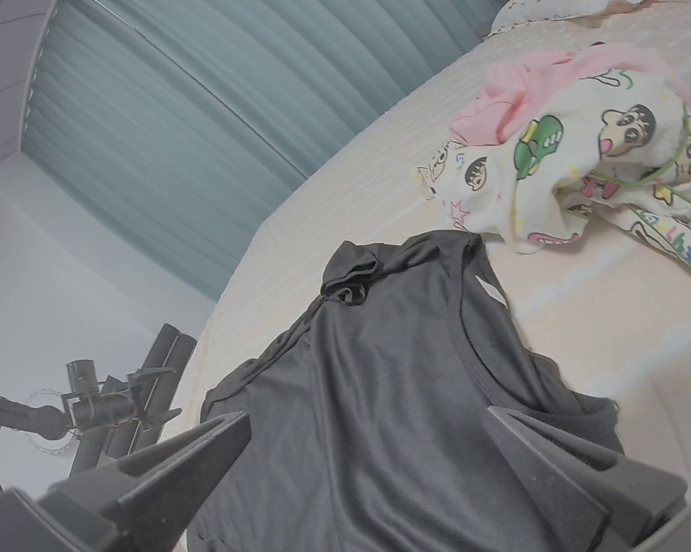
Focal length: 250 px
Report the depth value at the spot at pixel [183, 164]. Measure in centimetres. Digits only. 154.7
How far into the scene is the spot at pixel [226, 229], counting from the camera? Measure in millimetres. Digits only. 1909
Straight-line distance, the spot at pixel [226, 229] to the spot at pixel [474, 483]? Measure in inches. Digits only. 83.7
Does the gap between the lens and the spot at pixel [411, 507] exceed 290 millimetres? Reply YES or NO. NO
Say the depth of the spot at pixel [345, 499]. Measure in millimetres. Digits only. 147
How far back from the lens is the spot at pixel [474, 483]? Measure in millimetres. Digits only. 111
